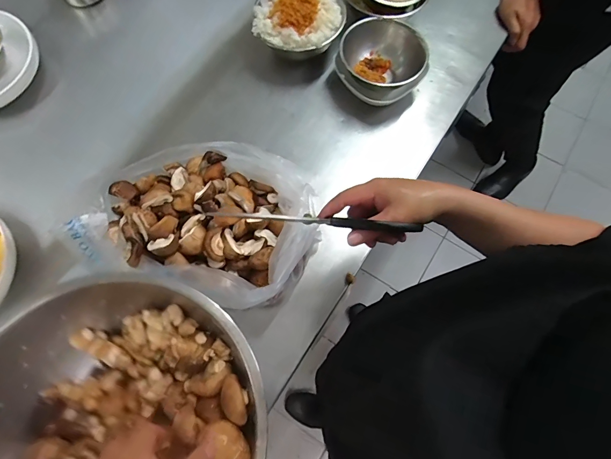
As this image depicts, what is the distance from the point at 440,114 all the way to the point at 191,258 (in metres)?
0.533

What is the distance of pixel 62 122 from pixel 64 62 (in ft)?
0.402

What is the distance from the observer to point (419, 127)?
0.681 m

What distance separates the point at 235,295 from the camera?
0.464 metres

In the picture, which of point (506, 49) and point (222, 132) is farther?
point (506, 49)

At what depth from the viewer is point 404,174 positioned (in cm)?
65.8

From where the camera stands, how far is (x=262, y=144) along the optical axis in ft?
2.132

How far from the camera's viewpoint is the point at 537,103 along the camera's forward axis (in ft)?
3.959

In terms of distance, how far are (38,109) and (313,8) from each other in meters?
0.590

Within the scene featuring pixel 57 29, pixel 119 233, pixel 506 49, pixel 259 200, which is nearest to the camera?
pixel 119 233

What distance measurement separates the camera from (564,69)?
3.449ft

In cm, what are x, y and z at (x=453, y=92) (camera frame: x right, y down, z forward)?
(29.8, -27.5, 71.2)

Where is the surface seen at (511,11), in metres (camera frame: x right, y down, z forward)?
(0.445, -0.472, 0.765)

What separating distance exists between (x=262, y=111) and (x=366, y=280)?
902mm

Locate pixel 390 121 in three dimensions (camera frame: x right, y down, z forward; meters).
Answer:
(0.164, -0.209, 0.685)

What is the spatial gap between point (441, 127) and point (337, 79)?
0.218 metres

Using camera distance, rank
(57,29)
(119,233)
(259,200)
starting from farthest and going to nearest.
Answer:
(57,29) → (259,200) → (119,233)

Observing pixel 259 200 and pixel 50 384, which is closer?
pixel 50 384

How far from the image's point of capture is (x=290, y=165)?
54.1 centimetres

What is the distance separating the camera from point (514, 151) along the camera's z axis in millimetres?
1563

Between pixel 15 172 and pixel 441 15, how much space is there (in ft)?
3.247

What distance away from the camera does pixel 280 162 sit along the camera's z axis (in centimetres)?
54.8

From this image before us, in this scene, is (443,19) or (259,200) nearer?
(259,200)
